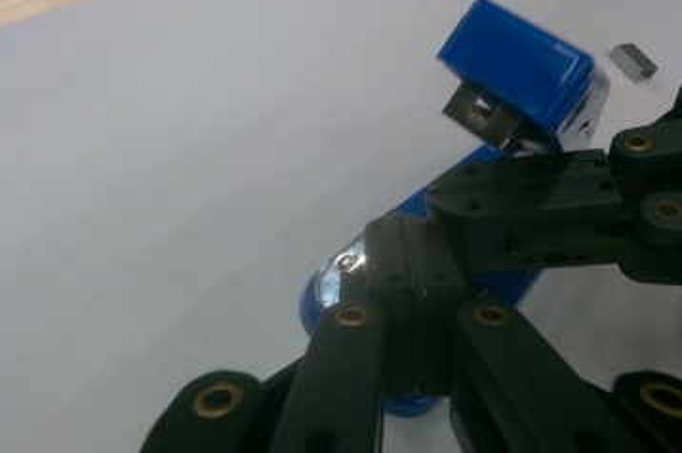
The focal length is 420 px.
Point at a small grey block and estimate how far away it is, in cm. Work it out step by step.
Pixel: (631, 59)
Opposite edges: (615, 47), (648, 76)
Size in pixels = √((648 - 615)² + (76 - 47)²) = 44 px
Physical size ≈ 2.5 cm
Depth = focal length · physical size / size in pixels = 420 · 2.5 / 44 = 23.9 cm
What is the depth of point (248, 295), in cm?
14.6
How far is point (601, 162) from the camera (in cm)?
9.5
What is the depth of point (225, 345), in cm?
13.6
